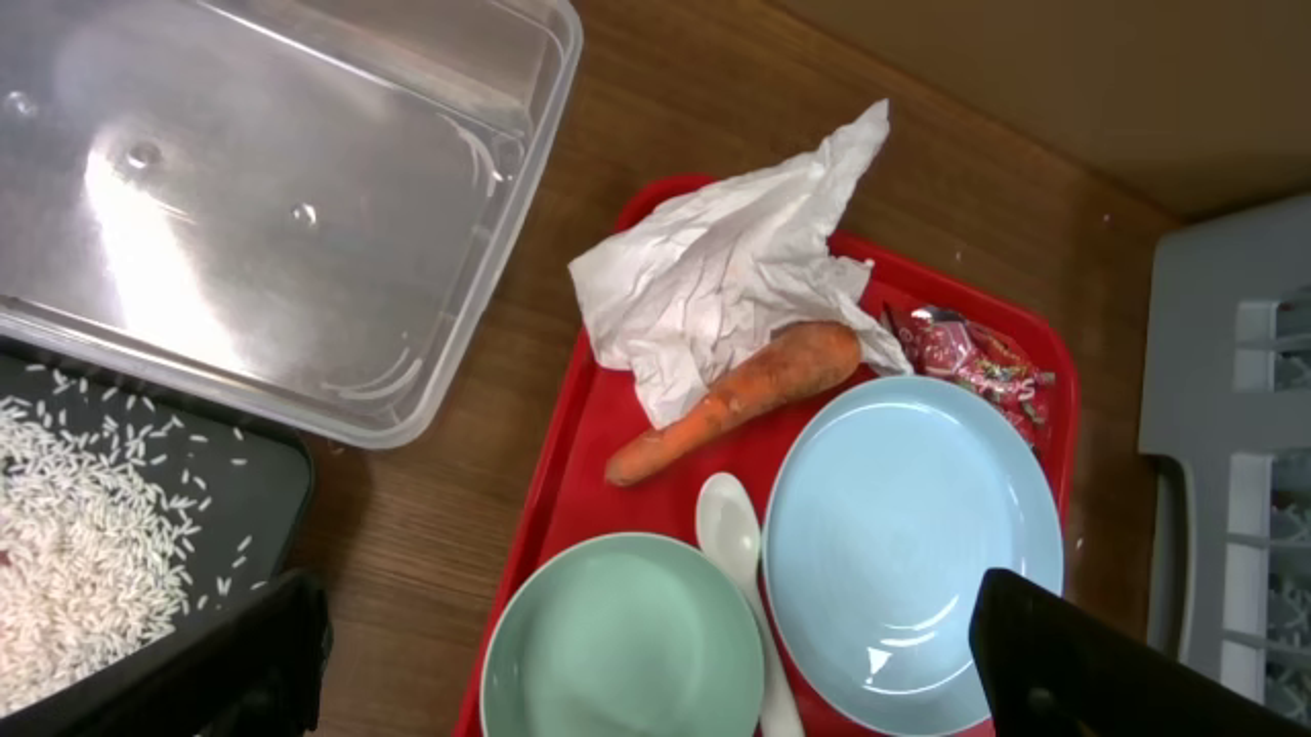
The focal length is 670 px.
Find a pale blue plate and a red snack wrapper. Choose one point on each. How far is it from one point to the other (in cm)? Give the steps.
Pale blue plate: at (912, 504), depth: about 37.1 cm
Red snack wrapper: at (957, 351), depth: about 38.8 cm
Offset in the image plane: about 9.3 cm
Depth offset = 38.8 - 37.1 = 1.7 cm
Distance = sqrt(offset in the image plane^2 + depth offset^2) = sqrt(9.3^2 + 1.7^2) = 9.5 cm
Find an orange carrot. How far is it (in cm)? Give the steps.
Location: (808, 359)
Edge pixels: (620, 449), (852, 336)
Apparent span = sqrt((852 - 620)^2 + (449 - 336)^2) = 258 px
Physical span: about 12.9 cm
Distance = focal length * physical span / apparent span = 670 * 12.9 / 258 = 33.5 cm
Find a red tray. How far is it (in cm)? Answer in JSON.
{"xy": [576, 510], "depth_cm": 32.2}
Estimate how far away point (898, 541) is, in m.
0.365
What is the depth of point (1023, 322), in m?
0.401
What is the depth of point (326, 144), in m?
0.318
